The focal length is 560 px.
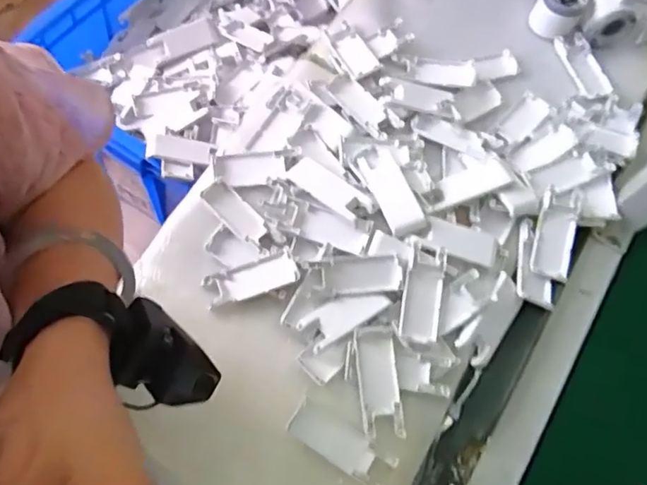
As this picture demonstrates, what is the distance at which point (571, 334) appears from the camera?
0.673m

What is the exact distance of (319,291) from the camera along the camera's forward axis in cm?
59.2

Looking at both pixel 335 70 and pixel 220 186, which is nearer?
pixel 220 186

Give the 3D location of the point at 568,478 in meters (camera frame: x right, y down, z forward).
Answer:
(0.331, 0.324, 0.815)

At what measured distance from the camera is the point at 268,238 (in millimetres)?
624

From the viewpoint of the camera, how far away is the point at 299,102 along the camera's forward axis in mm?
677

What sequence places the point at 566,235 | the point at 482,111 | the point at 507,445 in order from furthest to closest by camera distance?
the point at 482,111
the point at 566,235
the point at 507,445

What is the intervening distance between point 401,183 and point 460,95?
7.19 inches

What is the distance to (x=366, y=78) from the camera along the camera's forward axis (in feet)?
2.382

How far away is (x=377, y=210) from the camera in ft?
2.067

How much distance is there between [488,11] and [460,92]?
0.150 meters

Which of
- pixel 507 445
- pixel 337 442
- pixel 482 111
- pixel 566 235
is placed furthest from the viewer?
pixel 482 111

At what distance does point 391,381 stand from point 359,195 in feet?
0.655

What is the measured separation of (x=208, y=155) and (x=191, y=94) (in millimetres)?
112

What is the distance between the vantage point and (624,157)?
72.6 cm

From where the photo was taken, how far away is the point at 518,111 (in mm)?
755

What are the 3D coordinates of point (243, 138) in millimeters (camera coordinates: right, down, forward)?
(-98, -124, 667)

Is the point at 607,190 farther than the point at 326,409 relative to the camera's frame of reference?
Yes

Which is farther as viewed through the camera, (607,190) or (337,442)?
(607,190)

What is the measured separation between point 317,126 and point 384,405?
1.069 ft

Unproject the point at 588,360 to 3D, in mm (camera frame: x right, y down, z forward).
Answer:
(359, 162, 823)

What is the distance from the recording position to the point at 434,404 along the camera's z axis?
57.5 cm

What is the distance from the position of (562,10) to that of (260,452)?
675 millimetres
